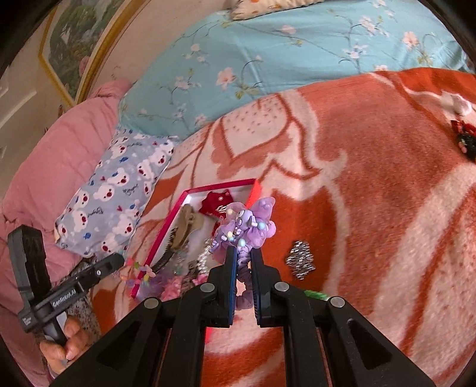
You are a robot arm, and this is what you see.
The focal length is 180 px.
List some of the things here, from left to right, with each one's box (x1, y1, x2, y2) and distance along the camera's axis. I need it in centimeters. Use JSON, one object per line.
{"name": "white bear print pillow", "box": [55, 126, 178, 258], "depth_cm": 44.0}
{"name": "pink box", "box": [131, 179, 261, 298], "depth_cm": 35.2}
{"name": "pearl hair accessory", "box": [197, 238, 212, 275], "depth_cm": 27.5}

